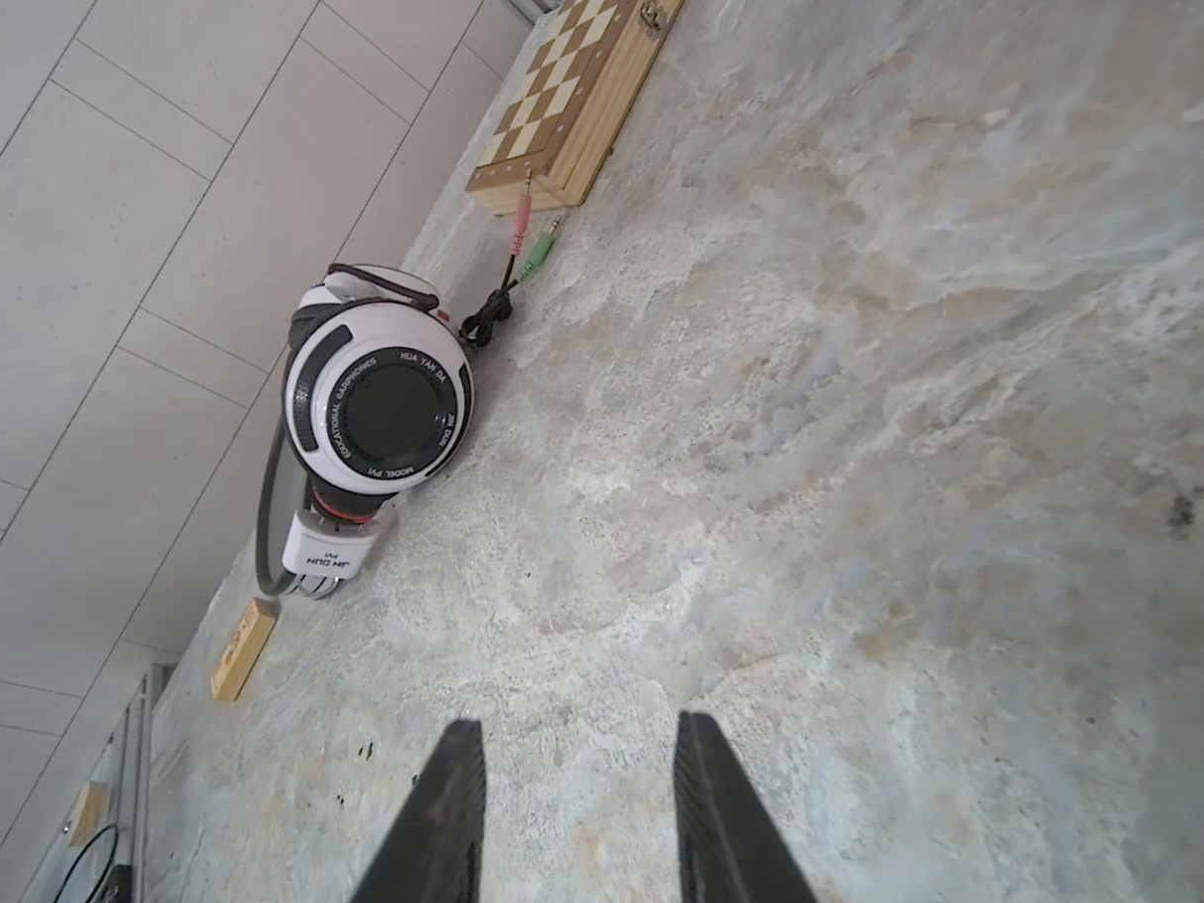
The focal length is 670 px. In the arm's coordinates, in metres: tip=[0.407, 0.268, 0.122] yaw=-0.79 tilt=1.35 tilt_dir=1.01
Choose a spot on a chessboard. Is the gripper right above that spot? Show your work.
Chessboard: at (562, 120)
Spot straight below the gripper: (902, 867)
Error right in the picture ≈ -0.063 m
Error up in the picture ≈ 0.357 m
Picture right, in the arm's axes = (cos(yaw), sin(yaw)) = (cos(-0.79), sin(-0.79)) = (0.704, -0.710)
Picture up, in the arm's axes = (-sin(yaw), cos(yaw)) = (0.710, 0.704)
Move = error right × picture right + error up × picture up = -0.063 × (0.704, -0.710) + 0.357 × (0.710, 0.704) = (0.209, 0.296) m
New position = tip + move = (0.407, 0.268) + (0.209, 0.296) = (0.616, 0.564) m
Distance to move = √(0.209² + 0.296²) = 0.362 m
Lined up (within 0.02 m)? 0.362 ≥ 0.02, so no
